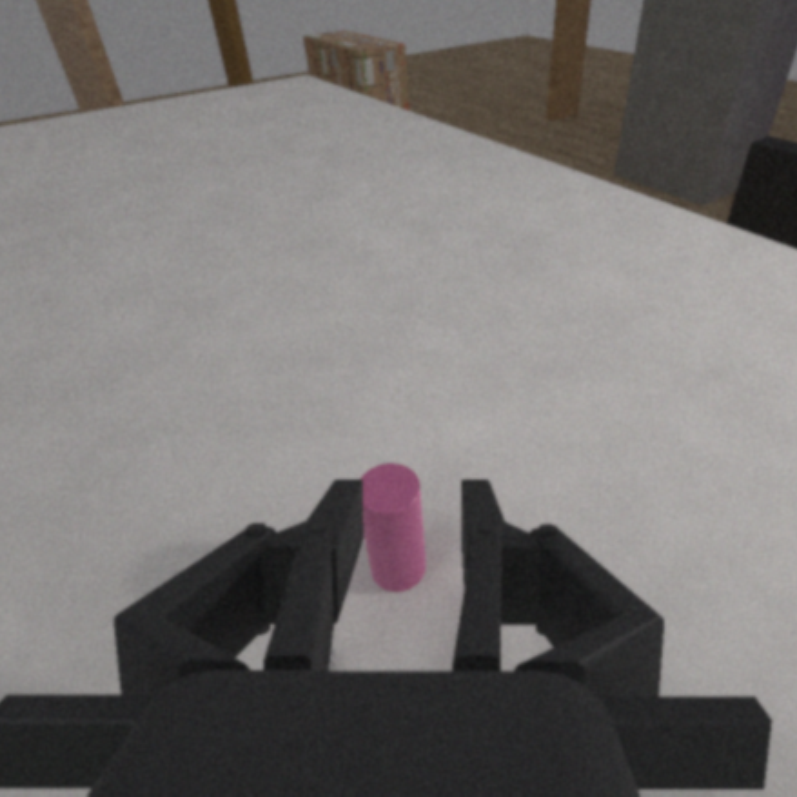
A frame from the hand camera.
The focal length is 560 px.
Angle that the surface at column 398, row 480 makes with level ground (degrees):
0°
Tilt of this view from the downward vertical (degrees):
48°
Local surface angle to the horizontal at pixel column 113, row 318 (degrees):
0°
